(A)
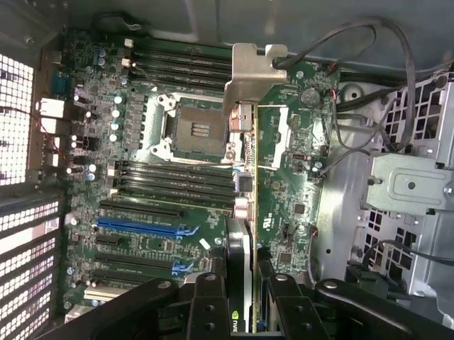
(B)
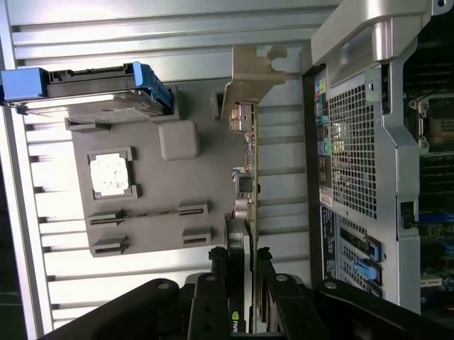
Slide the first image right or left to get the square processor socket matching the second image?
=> left
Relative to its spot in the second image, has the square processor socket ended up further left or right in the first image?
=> right
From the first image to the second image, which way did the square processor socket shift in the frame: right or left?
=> left
